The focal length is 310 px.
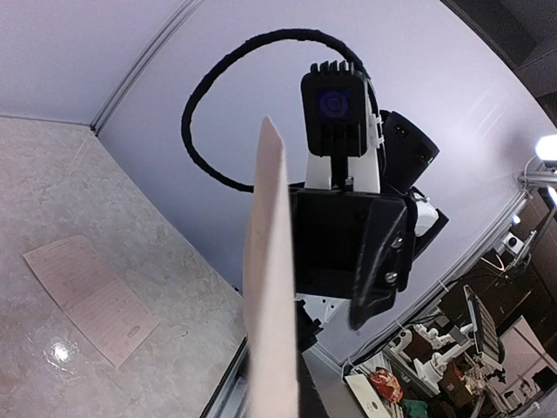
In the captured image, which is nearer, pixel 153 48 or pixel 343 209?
pixel 343 209

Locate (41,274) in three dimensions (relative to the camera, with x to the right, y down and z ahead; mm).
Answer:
(-335, 91, 336)

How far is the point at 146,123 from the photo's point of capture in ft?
2.62

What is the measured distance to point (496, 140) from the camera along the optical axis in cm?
64.3

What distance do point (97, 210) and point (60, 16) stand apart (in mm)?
427

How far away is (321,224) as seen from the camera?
180mm

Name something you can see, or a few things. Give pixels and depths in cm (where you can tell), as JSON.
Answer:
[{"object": "letter", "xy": [88, 297], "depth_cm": 38.3}, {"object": "envelope", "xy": [271, 262]}]

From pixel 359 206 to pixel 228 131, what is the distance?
644 millimetres

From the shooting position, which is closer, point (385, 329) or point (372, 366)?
point (385, 329)

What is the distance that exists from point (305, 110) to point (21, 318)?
39.4 cm

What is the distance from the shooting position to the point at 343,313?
77.4 centimetres

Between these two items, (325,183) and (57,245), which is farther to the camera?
(57,245)

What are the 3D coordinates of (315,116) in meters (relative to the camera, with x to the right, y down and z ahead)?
(0.020, -0.051, 0.163)

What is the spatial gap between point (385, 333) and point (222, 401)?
498 mm

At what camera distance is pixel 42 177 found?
468mm

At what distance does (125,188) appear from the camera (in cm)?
68.8

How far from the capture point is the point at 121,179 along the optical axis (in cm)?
70.4

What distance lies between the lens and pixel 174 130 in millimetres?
786
